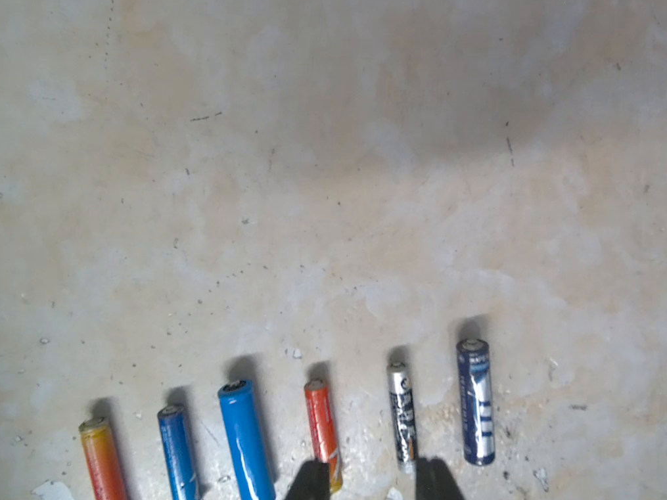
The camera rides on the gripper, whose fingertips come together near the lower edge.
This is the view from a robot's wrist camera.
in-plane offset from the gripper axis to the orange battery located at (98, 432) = Left 4.0 inches, then down 2.2 inches
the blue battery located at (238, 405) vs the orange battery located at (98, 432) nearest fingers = The blue battery
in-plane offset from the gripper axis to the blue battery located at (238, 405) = Left 1.8 inches, then down 1.8 inches
